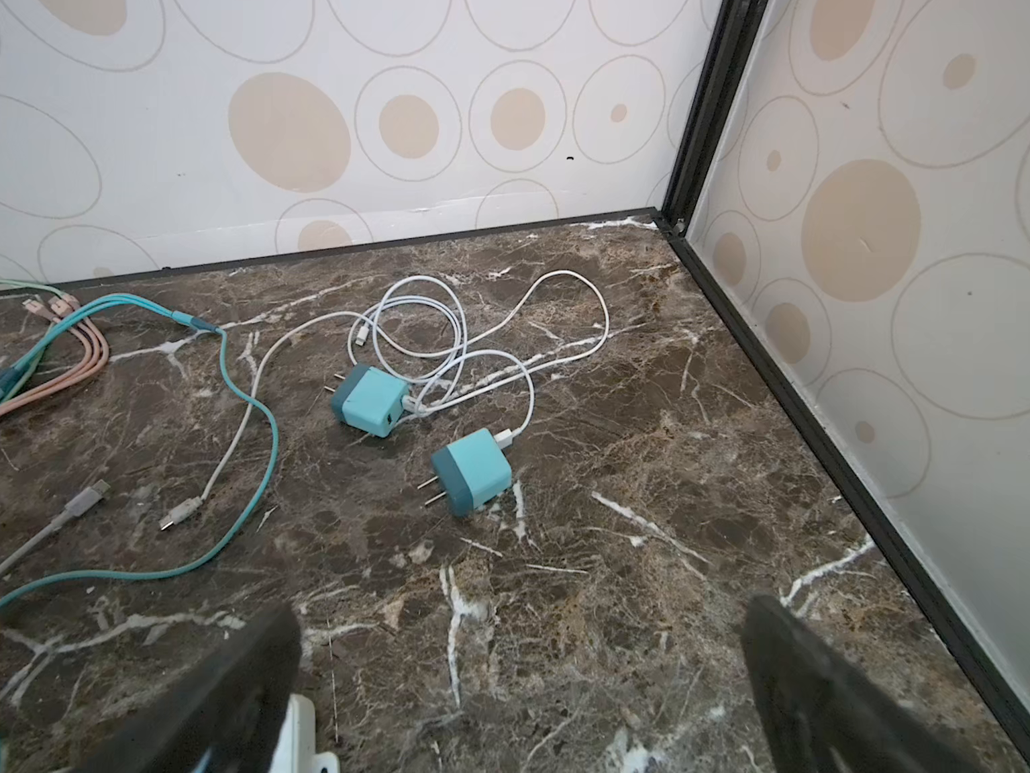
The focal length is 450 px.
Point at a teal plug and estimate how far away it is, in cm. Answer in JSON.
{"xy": [368, 407], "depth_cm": 33.3}
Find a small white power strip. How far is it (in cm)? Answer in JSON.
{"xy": [296, 743], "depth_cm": 21.3}
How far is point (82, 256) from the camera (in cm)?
46.0
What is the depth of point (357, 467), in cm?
33.2
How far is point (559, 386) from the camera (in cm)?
38.2
